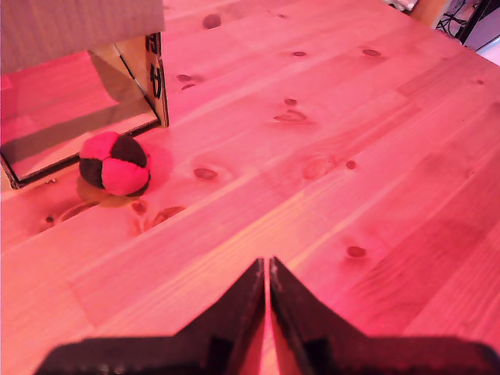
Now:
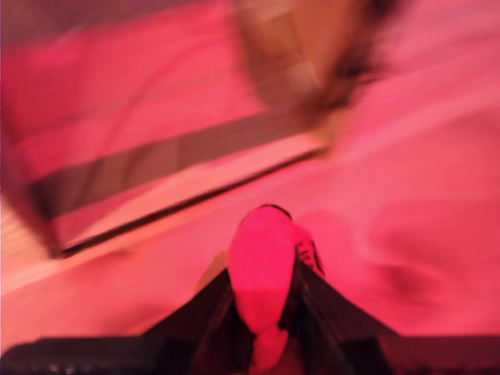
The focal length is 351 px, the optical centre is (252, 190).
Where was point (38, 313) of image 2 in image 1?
[19, 210]
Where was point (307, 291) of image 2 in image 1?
on the gripper
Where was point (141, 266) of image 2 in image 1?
[74, 183]
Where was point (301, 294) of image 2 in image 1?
on the gripper
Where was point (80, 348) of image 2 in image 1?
on the gripper
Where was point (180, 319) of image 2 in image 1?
on the gripper
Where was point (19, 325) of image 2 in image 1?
[9, 216]
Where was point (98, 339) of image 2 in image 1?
on the gripper
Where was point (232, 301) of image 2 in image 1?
on the gripper
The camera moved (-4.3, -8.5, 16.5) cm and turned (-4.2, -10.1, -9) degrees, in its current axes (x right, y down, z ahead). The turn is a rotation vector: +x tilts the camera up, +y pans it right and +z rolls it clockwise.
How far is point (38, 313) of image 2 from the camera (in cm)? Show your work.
Match in image 1: (19, 210)
Lens distortion: small
Corrected for the turn = (19, 210) rotated by (4.2, 10.1, 9) degrees = (101, 155)
Shift in y = 155 - 313 = -158 px
Pixels from centre = 155 - 190 = -35 px
Depth = (focal length * move down - pixels from centre * move ahead) / shift = (351 * (-8.5) - (-35) * 16.5) / (-158) = (-2983.5 - (-577.5)) / (-158) = -2406 / (-158) = 15.2 cm
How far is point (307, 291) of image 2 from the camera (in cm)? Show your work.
Match in image 1: it moves with the camera, so can't triangulate
Estimated depth: about 9.9 cm
